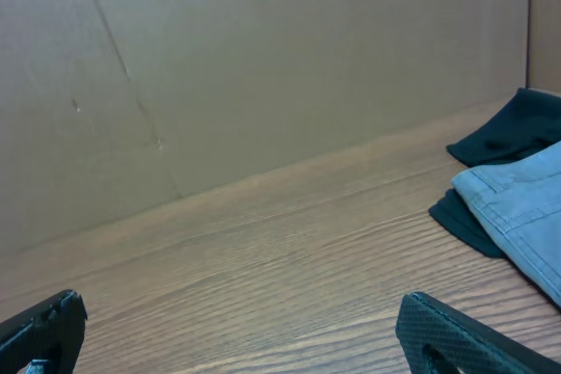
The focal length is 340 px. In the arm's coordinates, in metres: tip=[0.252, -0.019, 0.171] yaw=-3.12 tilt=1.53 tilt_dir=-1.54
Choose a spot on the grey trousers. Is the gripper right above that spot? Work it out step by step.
Grey trousers: at (525, 212)
Spot straight below the gripper: below the image
Error right in the image ≈ 0.224 m
Error up in the image ≈ 0.198 m
Image right, in the arm's axes = (cos(yaw), sin(yaw)) = (cos(-3.12), sin(-3.12)) = (-1.000, -0.022)
Image up, in the arm's axes = (-sin(yaw), cos(yaw)) = (0.022, -1.000)
Move = error right · image right + error up · image up = 0.224 · (-1.000, -0.022) + 0.198 · (0.022, -1.000) = (-0.220, -0.203) m
Target = tip + move = (0.252, -0.019) + (-0.220, -0.203) = (0.032, -0.222) m
Length of the move = √((-0.220)² + (-0.203)²) = 0.299 m
Lined up (within 0.02 m)? 0.299 ≥ 0.02, so no
